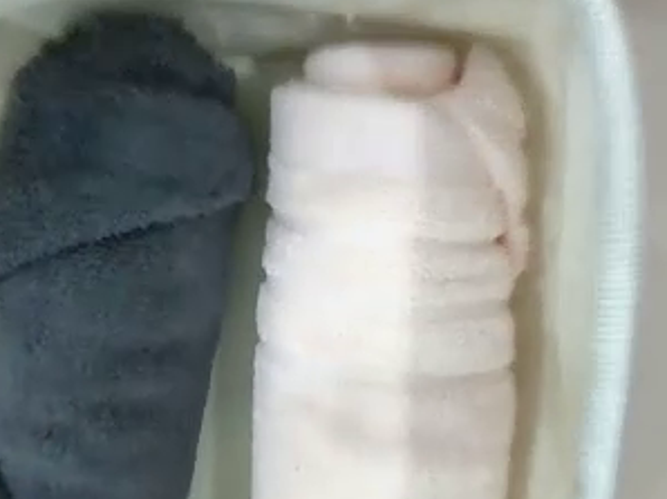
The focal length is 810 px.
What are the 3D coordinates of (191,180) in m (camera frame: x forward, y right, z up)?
(0.212, -0.037, 0.019)

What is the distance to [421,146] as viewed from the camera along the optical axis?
0.20m

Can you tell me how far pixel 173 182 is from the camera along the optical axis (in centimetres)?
20.9

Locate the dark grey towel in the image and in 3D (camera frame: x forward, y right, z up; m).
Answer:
[101,321], at (0.212, -0.062, -0.019)

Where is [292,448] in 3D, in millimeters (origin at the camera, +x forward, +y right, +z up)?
(224, -11, -56)

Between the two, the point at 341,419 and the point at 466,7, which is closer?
the point at 466,7

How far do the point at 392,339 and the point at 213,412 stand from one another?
9.9 cm

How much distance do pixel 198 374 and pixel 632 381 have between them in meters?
0.15

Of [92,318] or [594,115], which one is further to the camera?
[92,318]

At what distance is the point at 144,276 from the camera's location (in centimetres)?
21.1

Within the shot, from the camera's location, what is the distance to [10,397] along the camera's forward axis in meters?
0.22

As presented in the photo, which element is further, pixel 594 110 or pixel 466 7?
pixel 466 7

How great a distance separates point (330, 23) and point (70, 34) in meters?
0.07

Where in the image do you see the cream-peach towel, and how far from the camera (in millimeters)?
(388, 361), 211 millimeters

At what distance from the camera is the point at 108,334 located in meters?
0.21

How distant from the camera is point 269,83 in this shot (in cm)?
26.0

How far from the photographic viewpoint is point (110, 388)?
0.724 ft

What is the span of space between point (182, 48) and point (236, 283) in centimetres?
8.9

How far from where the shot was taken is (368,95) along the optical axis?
209 mm
